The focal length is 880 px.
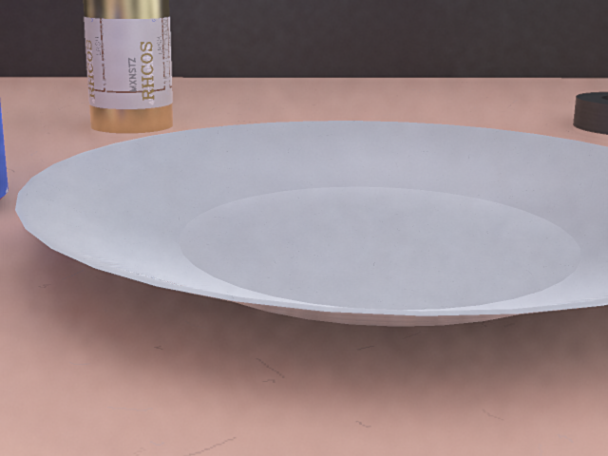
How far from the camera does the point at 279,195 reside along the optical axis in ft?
1.27

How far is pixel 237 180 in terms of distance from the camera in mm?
396

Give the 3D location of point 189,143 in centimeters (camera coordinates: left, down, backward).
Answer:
(5.3, -3.9, -40.9)

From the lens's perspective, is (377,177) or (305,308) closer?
(305,308)

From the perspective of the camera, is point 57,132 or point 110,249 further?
point 57,132

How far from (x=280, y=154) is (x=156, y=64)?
0.508 ft

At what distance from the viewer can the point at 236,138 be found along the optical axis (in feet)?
1.39

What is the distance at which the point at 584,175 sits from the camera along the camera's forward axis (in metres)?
0.38

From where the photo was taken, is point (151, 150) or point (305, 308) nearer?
point (305, 308)

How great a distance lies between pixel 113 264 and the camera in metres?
0.25

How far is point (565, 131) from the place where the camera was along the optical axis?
564 mm

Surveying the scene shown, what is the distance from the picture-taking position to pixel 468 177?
1.327ft

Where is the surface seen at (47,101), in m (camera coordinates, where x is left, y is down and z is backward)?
(0.192, -0.095, -0.658)

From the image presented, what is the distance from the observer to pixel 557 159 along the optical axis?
39.8cm

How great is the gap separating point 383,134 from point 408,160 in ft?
0.08

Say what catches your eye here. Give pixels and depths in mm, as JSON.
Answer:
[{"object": "plate", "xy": [340, 218], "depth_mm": 354}]

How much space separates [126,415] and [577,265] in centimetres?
16.8

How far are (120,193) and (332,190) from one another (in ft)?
0.32
